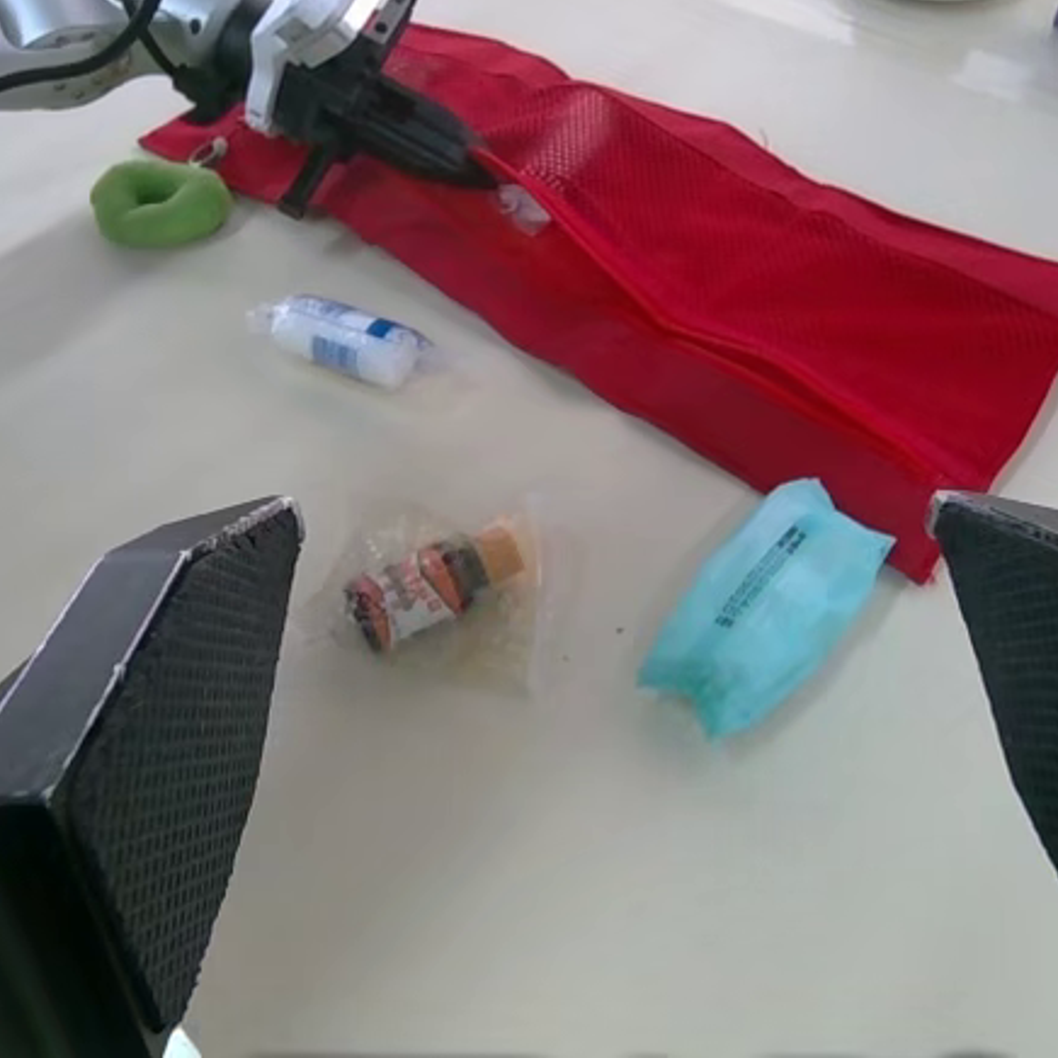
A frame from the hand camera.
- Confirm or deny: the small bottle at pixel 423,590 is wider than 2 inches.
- no
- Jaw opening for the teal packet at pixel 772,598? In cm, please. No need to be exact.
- 5 centimeters
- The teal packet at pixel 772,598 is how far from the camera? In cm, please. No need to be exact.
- 31 centimeters
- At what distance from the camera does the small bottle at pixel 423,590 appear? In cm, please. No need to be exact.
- 34 centimeters
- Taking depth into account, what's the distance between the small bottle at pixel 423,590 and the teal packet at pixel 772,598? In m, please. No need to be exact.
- 0.12 meters
